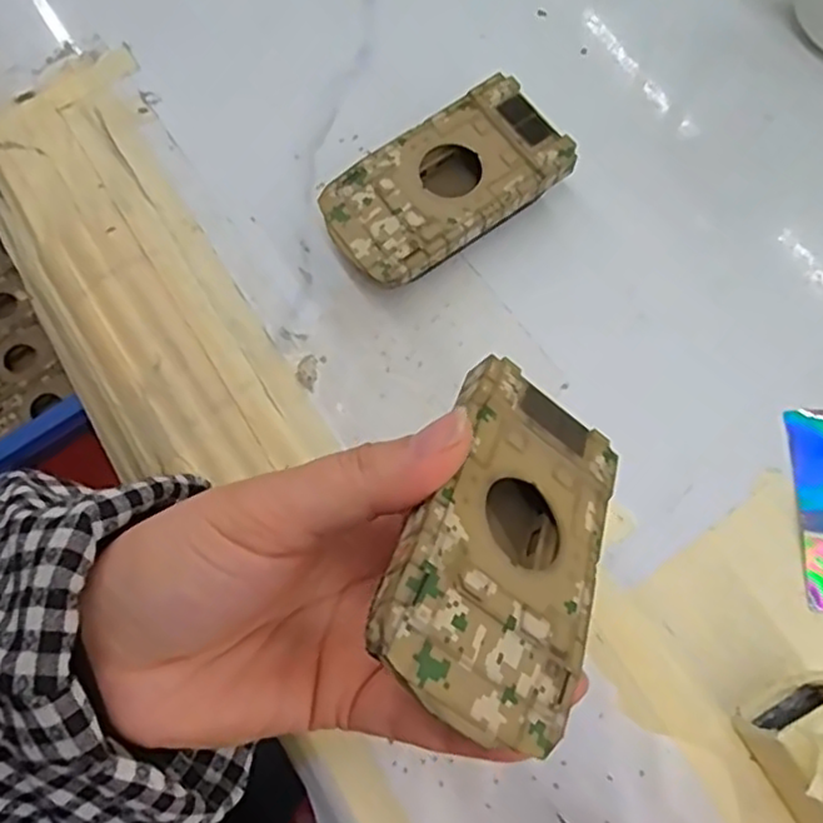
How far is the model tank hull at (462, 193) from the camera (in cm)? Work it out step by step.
Edges: (338, 250), (543, 116)
Physical span ~ 10.0 cm
Apparent span = sqrt((543 - 338)**2 + (250 - 116)**2) = 245 px
Focal length ~ 730 px
Depth = focal length * physical span / apparent span = 730 * 10.0 / 245 = 29.8 cm
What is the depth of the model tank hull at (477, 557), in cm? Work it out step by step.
Edges: (567, 412), (441, 721)
Physical span ~ 8.5 cm
Apparent span = sqrt((567 - 441)**2 + (721 - 412)**2) = 334 px
Depth = focal length * physical span / apparent span = 730 * 8.5 / 334 = 18.6 cm
